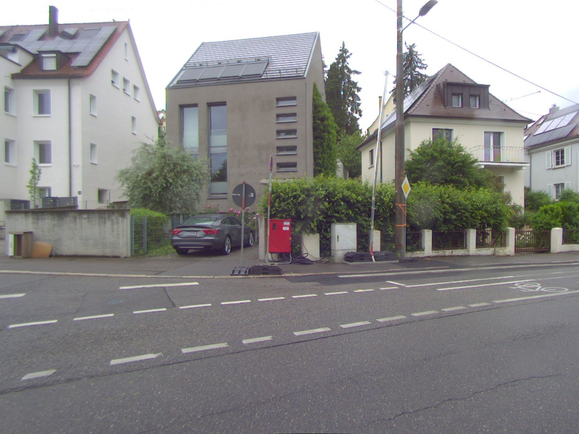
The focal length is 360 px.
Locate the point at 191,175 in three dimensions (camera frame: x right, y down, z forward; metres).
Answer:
(-4.07, -1.66, 15.26)

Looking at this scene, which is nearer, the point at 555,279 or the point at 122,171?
the point at 555,279

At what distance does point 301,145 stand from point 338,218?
7.65 m

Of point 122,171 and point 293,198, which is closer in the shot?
point 293,198

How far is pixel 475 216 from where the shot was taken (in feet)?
47.1

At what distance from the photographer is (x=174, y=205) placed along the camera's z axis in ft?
56.1

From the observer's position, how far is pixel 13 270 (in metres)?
8.91

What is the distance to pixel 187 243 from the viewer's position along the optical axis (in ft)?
39.2

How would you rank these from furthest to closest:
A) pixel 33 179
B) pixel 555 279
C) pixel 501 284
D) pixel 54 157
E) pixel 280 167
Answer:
pixel 54 157 > pixel 33 179 > pixel 280 167 > pixel 555 279 > pixel 501 284

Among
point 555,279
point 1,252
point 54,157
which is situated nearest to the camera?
point 555,279

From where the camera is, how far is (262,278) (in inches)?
331

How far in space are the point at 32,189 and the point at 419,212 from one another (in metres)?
20.5

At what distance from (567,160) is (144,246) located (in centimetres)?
3484

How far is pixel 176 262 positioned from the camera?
412 inches

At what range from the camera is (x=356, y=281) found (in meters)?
8.25

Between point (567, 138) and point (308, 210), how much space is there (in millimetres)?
30998

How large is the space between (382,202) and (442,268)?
129 inches

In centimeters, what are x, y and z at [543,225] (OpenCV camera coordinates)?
(1256, 40, 1676)

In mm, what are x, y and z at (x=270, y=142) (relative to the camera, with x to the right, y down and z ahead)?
(-958, -3722, 18710)

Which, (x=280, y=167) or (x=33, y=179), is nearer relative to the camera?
(x=280, y=167)

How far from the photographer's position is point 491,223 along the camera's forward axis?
14808 millimetres

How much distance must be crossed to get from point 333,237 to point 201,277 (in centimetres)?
452

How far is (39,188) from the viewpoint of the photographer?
20.9 meters
